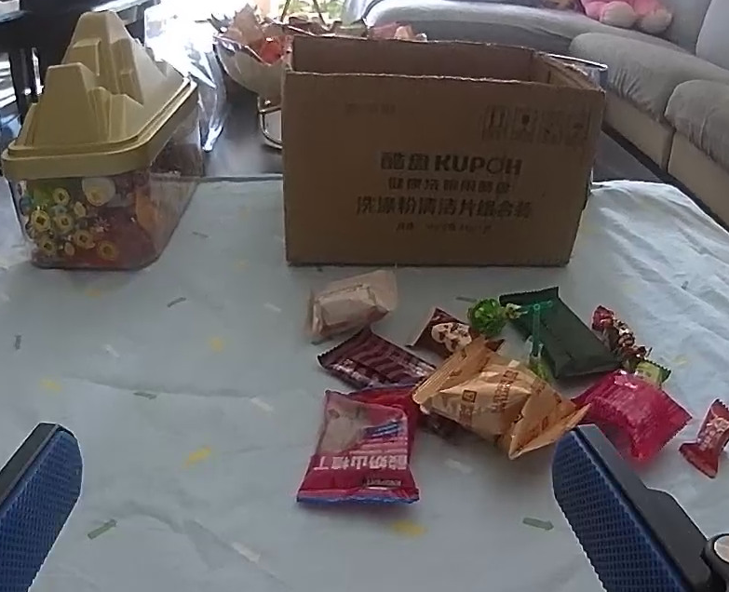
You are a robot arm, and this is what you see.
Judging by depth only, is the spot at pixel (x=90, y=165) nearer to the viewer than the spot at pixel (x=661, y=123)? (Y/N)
Y
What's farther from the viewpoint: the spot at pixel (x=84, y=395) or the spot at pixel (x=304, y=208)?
the spot at pixel (x=304, y=208)
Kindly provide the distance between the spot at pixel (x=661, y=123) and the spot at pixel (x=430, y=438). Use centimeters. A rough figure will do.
approximately 144cm
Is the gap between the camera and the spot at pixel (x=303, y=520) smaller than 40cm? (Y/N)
Y
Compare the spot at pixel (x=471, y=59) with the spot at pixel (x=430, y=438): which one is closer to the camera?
the spot at pixel (x=430, y=438)
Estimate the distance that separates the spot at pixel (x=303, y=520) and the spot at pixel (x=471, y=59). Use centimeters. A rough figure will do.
approximately 41cm
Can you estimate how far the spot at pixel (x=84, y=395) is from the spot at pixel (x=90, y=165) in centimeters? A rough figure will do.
approximately 16cm
